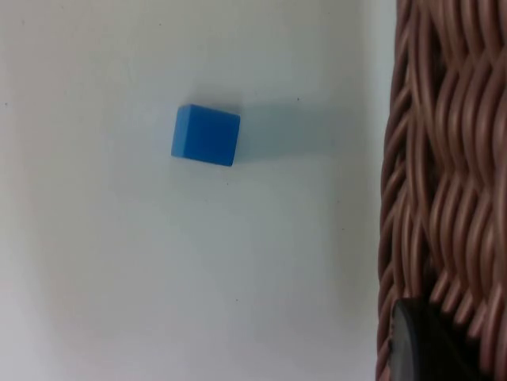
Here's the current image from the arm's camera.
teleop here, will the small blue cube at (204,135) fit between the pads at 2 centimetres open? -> No
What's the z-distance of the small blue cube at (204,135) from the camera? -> About 10.4 inches from the camera.
